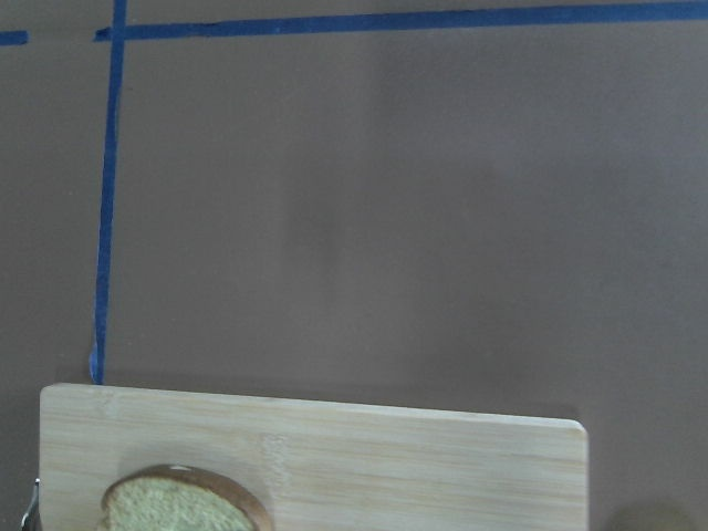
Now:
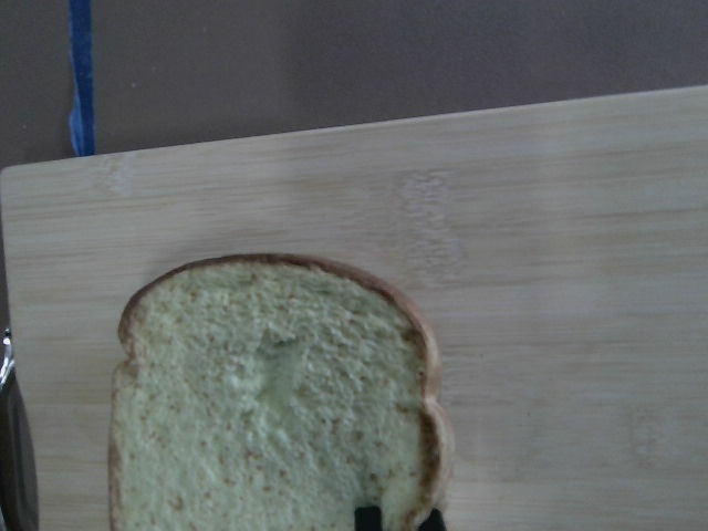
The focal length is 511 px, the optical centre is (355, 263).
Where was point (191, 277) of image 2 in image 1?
[144, 481]
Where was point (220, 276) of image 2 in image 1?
[159, 484]
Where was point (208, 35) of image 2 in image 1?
[171, 323]
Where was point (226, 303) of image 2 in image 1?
[161, 499]
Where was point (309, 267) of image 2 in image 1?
[206, 489]
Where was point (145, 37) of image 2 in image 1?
[136, 316]
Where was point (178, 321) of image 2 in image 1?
[134, 503]
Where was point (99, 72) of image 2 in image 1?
[106, 331]
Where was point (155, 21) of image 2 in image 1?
[142, 309]
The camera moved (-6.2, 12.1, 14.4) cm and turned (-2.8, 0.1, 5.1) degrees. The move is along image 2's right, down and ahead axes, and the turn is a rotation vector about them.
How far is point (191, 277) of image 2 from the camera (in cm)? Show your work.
In image 1: (144, 481)
Lens distortion: small
Without the rotation = (144, 481) rotated by (2.8, -0.1, -5.1) degrees = (166, 470)
Disparity in y = 470 - 277 = 193 px
Pixels from centre = 470 - 263 = 207 px
Depth = (focal length * move down - pixels from centre * move ahead) / disparity = (511 * 12.1 - 207 * 14.4) / 193 = (6183.1 - 2980.8) / 193 = 3202.3 / 193 = 16.6 cm
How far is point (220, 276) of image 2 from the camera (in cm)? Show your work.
In image 1: (159, 484)
Lens distortion: small
Without the rotation = (159, 484) rotated by (2.8, -0.1, -5.1) degrees = (181, 471)
Disparity in y = 471 - 276 = 195 px
Pixels from centre = 471 - 263 = 208 px
Depth = (focal length * move down - pixels from centre * move ahead) / disparity = (511 * 12.1 - 208 * 14.4) / 195 = (6183.1 - 2995.2) / 195 = 3187.9 / 195 = 16.3 cm
